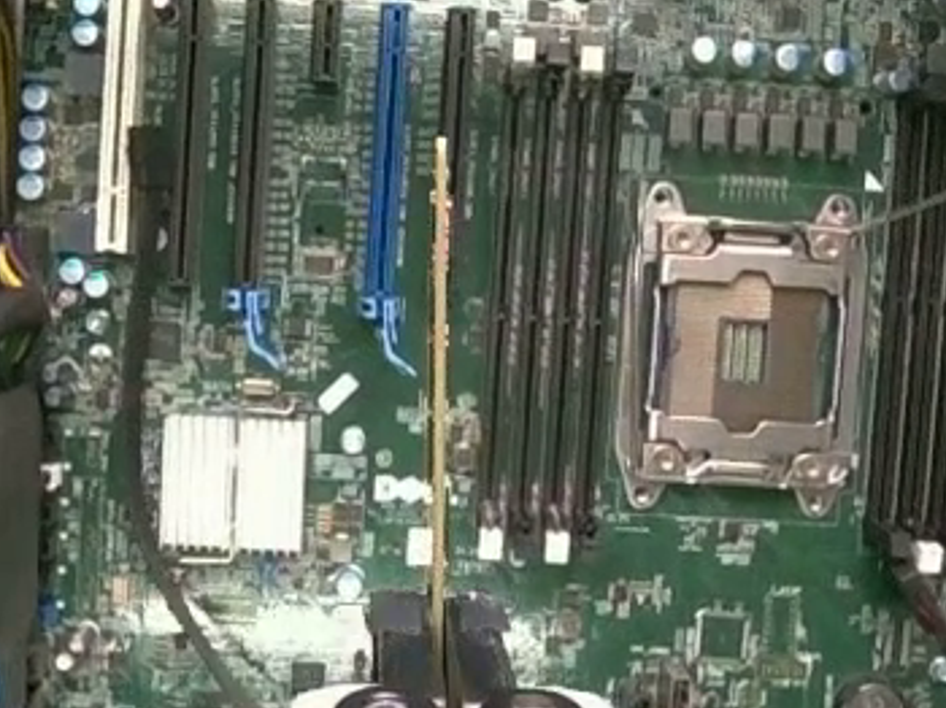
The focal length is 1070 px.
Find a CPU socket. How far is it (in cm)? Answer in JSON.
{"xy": [741, 309], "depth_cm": 33.6}
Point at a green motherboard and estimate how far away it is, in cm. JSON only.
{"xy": [693, 66], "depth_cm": 33.3}
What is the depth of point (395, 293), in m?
0.336
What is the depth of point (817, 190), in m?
0.337
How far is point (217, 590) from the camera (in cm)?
34.1
